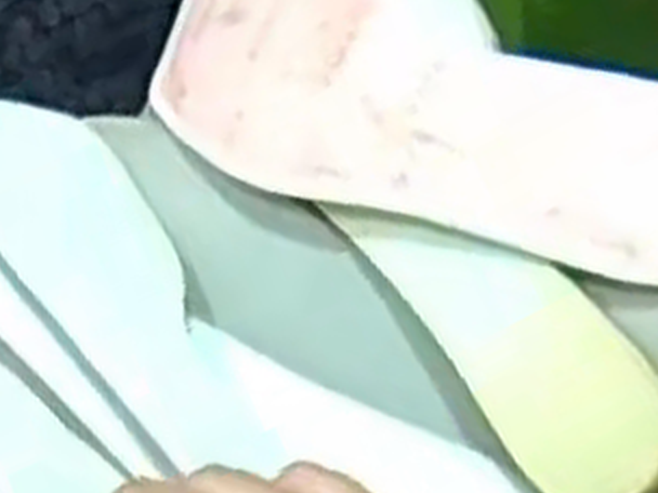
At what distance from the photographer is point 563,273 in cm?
52.3

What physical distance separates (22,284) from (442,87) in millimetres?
155

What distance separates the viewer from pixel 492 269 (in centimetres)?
53.7

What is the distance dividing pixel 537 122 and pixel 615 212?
0.039 m

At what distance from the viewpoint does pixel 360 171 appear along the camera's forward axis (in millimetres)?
566

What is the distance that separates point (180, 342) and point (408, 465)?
87 mm

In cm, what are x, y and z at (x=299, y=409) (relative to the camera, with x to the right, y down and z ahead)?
(-1.0, 5.4, 54.0)

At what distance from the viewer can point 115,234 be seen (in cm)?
58.8

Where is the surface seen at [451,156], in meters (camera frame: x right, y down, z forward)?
(0.040, -0.030, 0.544)

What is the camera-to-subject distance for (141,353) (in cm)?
53.2

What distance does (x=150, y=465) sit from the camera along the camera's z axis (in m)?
0.489

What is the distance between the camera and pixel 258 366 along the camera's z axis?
0.555m

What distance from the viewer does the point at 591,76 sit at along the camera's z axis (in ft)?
1.738

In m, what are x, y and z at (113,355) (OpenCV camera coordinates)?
(-0.070, 0.035, 0.524)

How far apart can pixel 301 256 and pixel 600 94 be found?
12.8 centimetres

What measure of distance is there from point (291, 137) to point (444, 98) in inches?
2.48

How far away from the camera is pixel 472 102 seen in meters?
0.545
